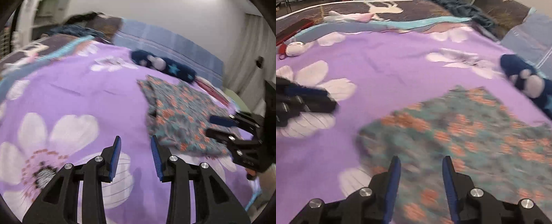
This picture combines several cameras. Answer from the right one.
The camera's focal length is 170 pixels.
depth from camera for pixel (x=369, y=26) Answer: ~19.9 in.
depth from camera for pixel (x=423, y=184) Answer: ~6.7 in.
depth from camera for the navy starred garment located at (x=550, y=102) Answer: ~13.0 in.
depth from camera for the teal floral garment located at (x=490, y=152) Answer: ~8.4 in.
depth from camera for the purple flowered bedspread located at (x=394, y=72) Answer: ~14.0 in.
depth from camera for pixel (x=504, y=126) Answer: ~10.1 in.
